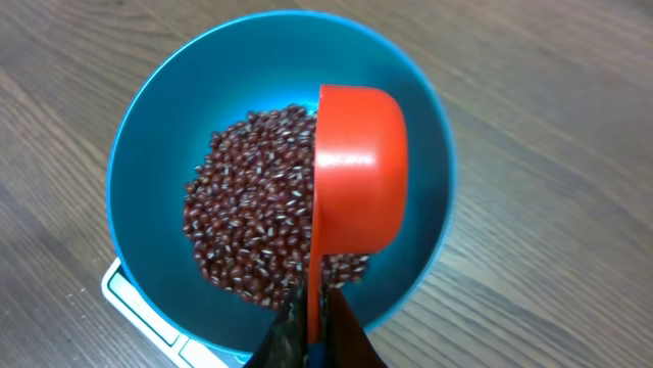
Is the gripper more to the left than the scale @ (178, 342) is? Answer in JSON.

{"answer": false}

Determine whether the scoop @ (361, 149) is positioned to the right of the gripper in the frame. Answer in JSON.

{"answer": true}

To center the gripper on the bowl @ (255, 65), go left or right? Answer in JSON.

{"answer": "left"}

What is the projected distance from the fingertips to the bowl @ (255, 65) along the approach direction? Report lengths in mm. A rough figure will do. Answer in JSON.

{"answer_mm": 142}

